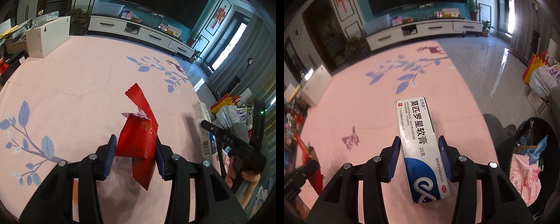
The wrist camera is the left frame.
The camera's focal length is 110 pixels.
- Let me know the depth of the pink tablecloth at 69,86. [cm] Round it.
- Relative to the camera, the pink tablecloth at 69,86 sits at a depth of 21 centimetres.
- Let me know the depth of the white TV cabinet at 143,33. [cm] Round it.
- Relative to the camera, the white TV cabinet at 143,33 sits at a depth of 142 centimetres.
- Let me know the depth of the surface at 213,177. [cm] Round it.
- Relative to the camera, the surface at 213,177 sits at a depth of 5 centimetres.
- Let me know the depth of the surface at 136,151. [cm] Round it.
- Relative to the camera, the surface at 136,151 sits at a depth of 9 centimetres.
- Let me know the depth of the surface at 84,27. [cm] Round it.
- Relative to the camera, the surface at 84,27 sits at a depth of 108 centimetres.
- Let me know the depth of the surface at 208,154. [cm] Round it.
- Relative to the camera, the surface at 208,154 sits at a depth of 17 centimetres.
